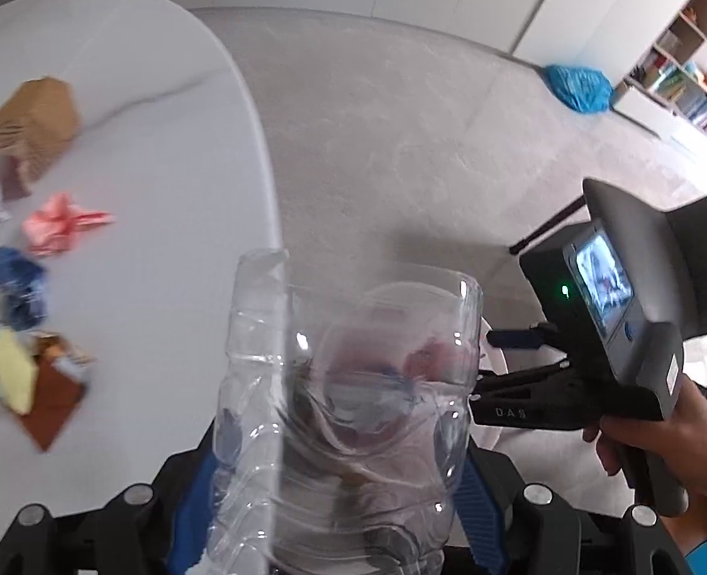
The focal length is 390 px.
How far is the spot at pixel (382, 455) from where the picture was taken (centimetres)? 8.5cm
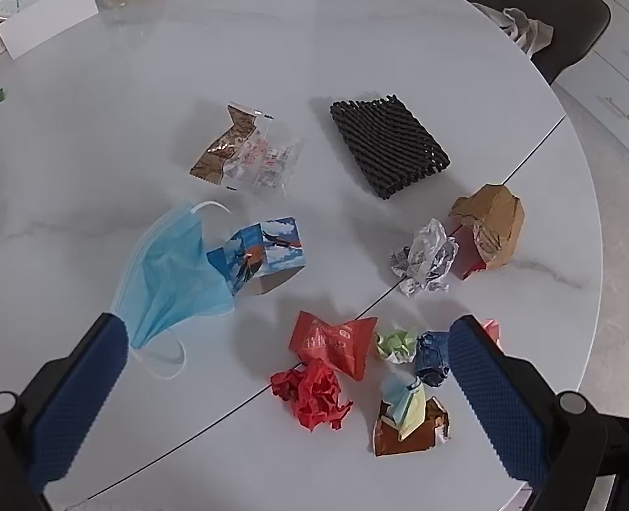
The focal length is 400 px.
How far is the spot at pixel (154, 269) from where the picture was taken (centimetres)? 27.8cm
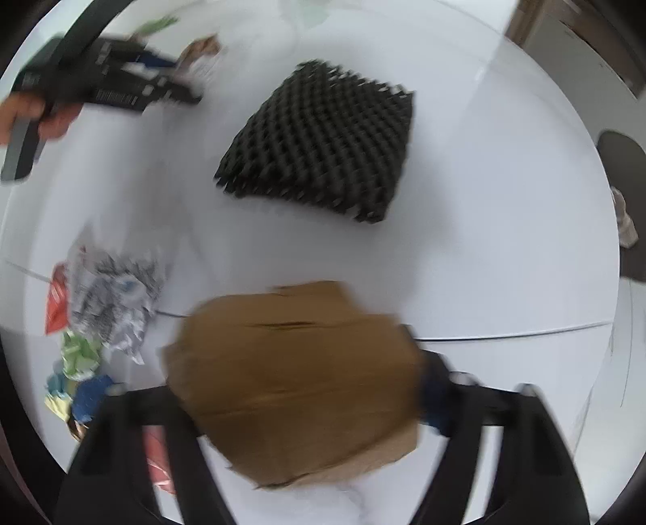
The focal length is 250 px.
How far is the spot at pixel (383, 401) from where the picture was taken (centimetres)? 7.0cm
